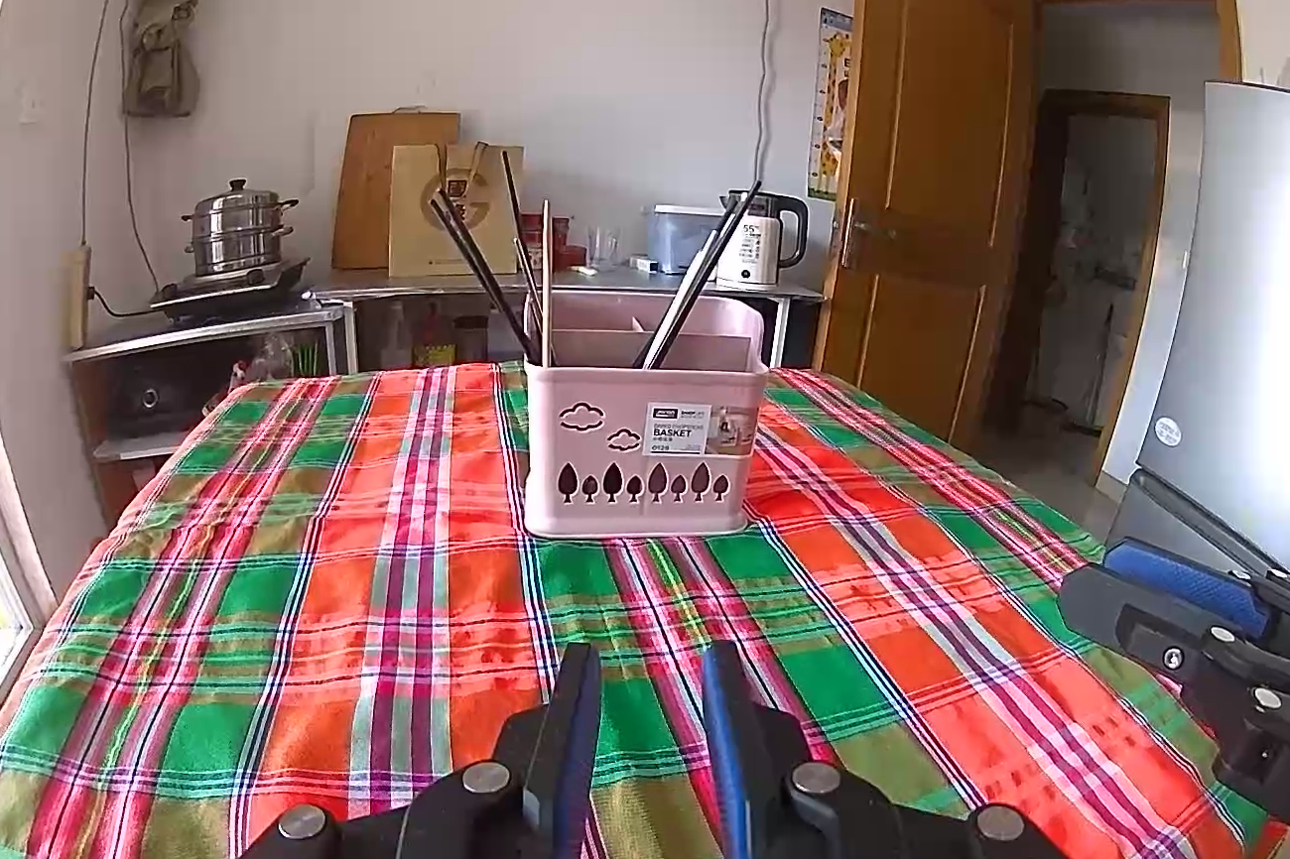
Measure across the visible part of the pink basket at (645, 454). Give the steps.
True size ≈ 14.0 cm
Edges: (527, 401), (756, 433)
Size in the image = sqrt((756 - 527)^2 + (433 - 401)^2) = 231 px
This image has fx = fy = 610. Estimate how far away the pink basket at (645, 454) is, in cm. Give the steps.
Depth = focal length * true size / size in the image = 610 * 14.0 / 231 = 37.0 cm
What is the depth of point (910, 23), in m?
1.126
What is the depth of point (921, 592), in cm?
35.2
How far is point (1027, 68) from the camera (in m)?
1.318
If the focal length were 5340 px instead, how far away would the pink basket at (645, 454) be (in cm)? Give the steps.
Depth = focal length * true size / size in the image = 5340 * 14.0 / 231 = 323.6 cm
